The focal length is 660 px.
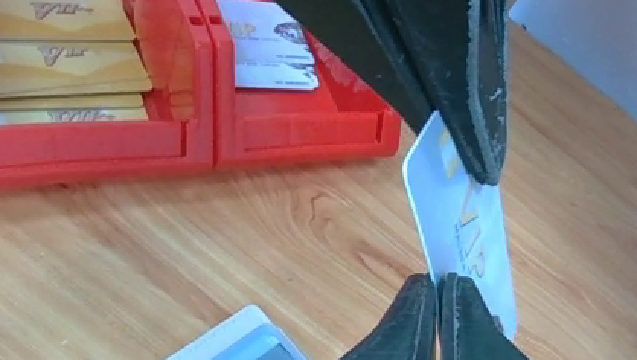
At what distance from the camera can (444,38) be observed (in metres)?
0.130

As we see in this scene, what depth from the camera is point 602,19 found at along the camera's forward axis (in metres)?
0.595

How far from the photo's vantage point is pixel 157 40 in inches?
15.59

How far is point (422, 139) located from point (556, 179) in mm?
413

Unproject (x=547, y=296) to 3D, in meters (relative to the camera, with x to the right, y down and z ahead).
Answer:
(0.158, 0.080, 0.430)

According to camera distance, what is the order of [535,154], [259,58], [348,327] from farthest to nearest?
1. [535,154]
2. [259,58]
3. [348,327]

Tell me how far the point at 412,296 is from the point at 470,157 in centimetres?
4.2

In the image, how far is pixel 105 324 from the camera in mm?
327

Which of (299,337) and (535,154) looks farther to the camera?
(535,154)

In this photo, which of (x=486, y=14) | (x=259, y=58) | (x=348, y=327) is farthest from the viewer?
(x=259, y=58)

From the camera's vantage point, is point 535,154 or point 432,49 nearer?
point 432,49

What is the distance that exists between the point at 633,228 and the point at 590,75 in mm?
187

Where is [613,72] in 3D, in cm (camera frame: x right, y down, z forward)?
(29.1, -10.8, 61.3)

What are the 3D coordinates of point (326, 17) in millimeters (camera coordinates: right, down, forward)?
(2, -33, 138)

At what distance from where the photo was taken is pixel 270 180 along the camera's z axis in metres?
0.412

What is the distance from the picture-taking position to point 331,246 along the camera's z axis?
0.396 meters

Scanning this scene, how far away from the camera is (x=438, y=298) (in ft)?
0.415

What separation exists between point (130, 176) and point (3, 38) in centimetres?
11.7

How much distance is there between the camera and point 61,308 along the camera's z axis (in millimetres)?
325

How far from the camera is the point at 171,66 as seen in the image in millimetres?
381

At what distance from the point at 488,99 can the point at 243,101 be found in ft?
1.001

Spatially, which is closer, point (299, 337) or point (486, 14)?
point (486, 14)

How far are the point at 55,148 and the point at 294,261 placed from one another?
0.134 metres
